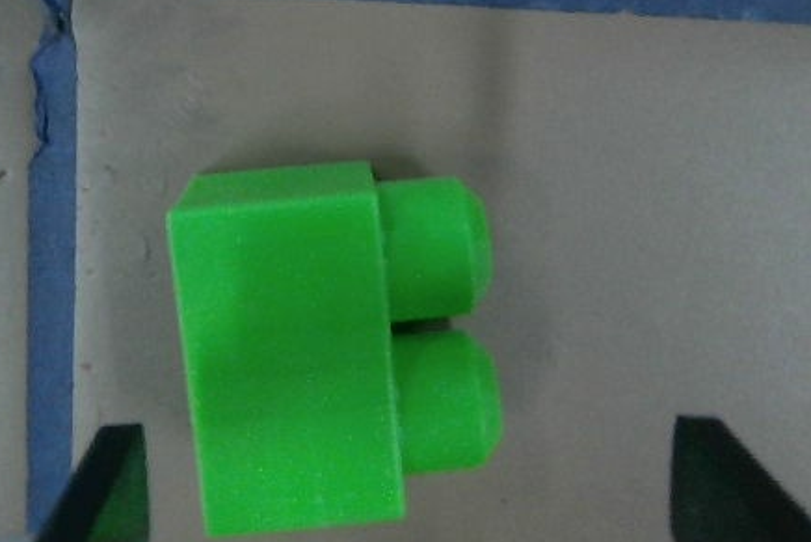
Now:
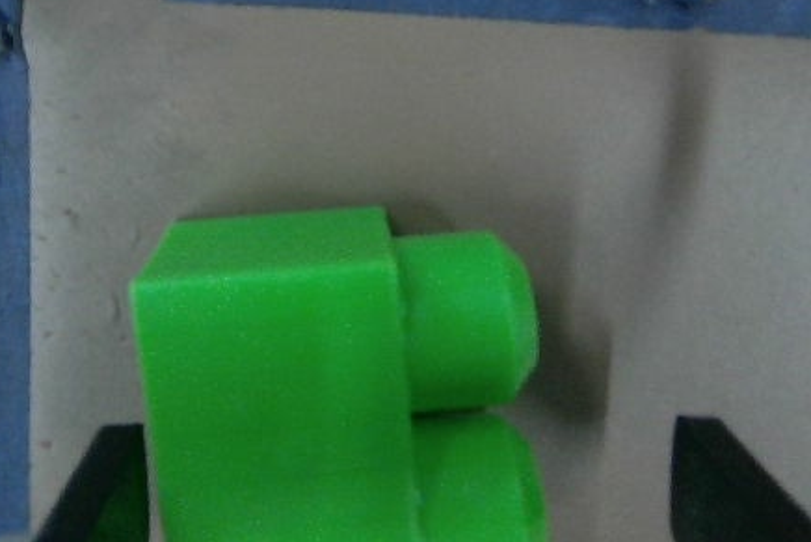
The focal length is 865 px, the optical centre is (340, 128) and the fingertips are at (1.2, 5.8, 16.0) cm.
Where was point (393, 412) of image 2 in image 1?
[375, 320]
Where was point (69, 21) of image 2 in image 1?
[110, 9]
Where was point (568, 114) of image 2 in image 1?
[519, 83]
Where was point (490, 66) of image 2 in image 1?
[455, 43]
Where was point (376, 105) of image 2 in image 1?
[362, 76]
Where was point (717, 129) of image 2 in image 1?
[641, 95]
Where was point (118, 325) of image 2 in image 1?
[148, 263]
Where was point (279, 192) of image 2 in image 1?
[283, 150]
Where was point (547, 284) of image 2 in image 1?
[504, 224]
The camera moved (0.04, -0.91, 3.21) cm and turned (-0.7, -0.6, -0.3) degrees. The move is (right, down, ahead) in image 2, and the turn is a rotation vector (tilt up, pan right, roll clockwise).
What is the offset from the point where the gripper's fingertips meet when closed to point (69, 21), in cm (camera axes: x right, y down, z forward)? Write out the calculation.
Same point in image 1: (110, 9)
Lens distortion: small
Without the rotation = (110, 9) rotated by (0.7, 0.6, 0.3) degrees = (120, -3)
Parallax in x = 120 - 69 = 51 px
Pixels from centre = 120 - 340 = -220 px
Depth = (focal length × move right - pixels from centre × move ahead) / parallax = (865 × 0.04 - (-220) × 3.21) / 51 = (34.6 - (-706.2)) / 51 = 740.8 / 51 = 14.5 cm
Right of the camera = (x - centre x) × depth / focal length = (69 - 340) × 14.5 / 865 = -4.5 cm
Down from the camera = (y - centre y) × depth / focal length = (21 - 128) × 14.5 / 865 = -1.8 cm
Offset = (right, down, depth) - fingertips = (-4.5, -1.8, 14.5) - (1.2, 5.8, 16.0) = (-5.7, -7.6, -1.5) cm
Between the fingers? no
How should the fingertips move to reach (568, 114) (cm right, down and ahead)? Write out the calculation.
Same point in image 1: (519, 83)
Lens distortion: small
Without the rotation = (519, 83) rotated by (0.7, 0.6, 0.3) degrees = (529, 73)
Parallax in y = 73 - 114 = -41 px
Pixels from centre = 73 - 128 = -55 px
Depth = (focal length × move down - pixels from centre × move ahead) / parallax = (865 × (-0.91) - (-55) × 3.21) / (-41) = (-787.15 - (-176.55)) / (-41) = -610.6 / (-41) = 14.9 cm
Right of the camera = (x - centre x) × depth / focal length = (568 - 340) × 14.9 / 865 = 3.9 cm
Down from the camera = (y - centre y) × depth / focal length = (114 - 128) × 14.9 / 865 = -0.2 cm
Offset = (right, down, depth) - fingertips = (3.9, -0.2, 14.9) - (1.2, 5.8, 16.0) = (2.7, -6.0, -1.1) cm
Between the fingers? no
